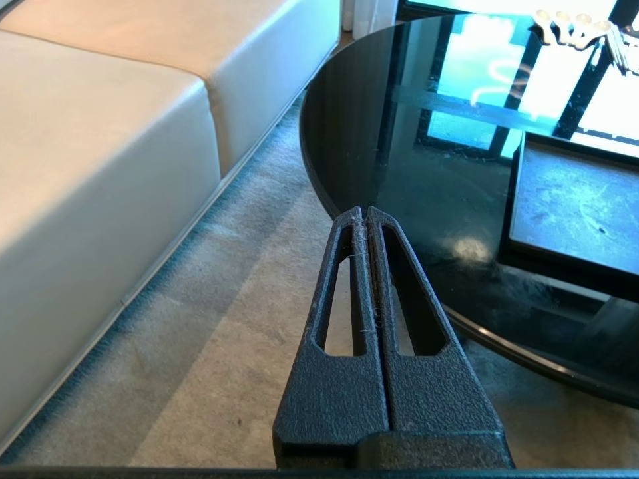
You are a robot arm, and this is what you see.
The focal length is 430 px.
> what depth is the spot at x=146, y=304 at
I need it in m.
0.972 m
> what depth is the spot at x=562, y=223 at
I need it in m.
0.534 m
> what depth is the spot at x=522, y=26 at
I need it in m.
0.990 m
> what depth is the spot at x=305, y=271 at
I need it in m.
1.045 m
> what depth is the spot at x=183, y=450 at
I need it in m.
0.759 m
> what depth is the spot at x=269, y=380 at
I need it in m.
0.851 m
